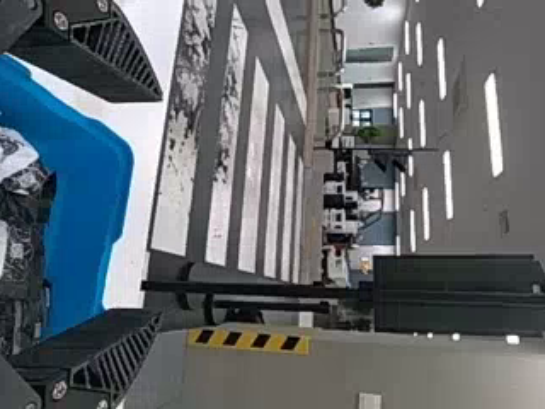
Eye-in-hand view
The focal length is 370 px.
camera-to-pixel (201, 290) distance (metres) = 1.72
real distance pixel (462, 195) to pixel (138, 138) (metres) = 5.97
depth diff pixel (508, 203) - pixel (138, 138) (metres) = 3.27
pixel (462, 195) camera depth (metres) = 5.66
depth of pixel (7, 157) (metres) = 0.35
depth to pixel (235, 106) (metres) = 3.32
